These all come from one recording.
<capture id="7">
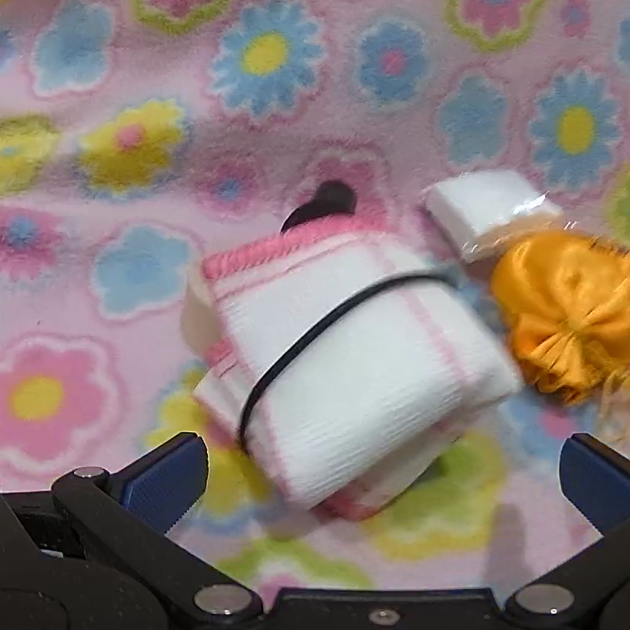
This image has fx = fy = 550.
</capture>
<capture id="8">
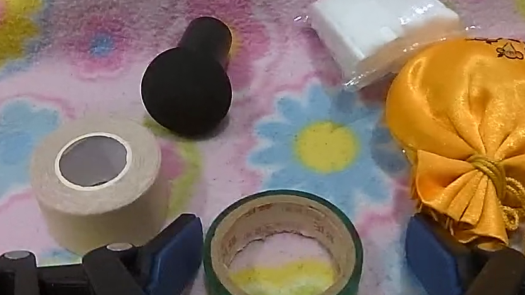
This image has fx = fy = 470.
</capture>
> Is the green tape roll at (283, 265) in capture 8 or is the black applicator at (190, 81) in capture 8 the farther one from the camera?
It would be the black applicator.
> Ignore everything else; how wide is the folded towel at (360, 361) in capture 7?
Just about 7.4 cm.
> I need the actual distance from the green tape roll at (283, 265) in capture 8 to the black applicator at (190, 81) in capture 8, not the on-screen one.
Around 8.0 cm.
